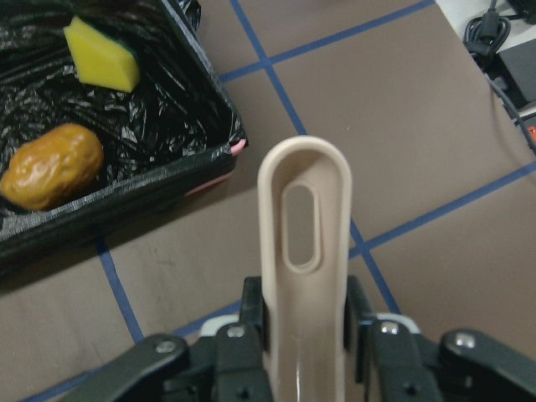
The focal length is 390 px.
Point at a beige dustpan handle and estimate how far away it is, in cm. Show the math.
Position in the image: (304, 295)
Endpoints: (262, 269), (347, 269)
Span in pixels = 347 - 262 = 85 px
Actual span ≈ 3.1 cm
Depth = focal length · actual span / span in pixels = 390 · 3.1 / 85 = 14.2 cm
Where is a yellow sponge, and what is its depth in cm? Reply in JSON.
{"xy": [105, 64], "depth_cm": 38.7}
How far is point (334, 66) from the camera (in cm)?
45.5
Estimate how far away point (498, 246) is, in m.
0.42
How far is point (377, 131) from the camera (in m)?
0.44
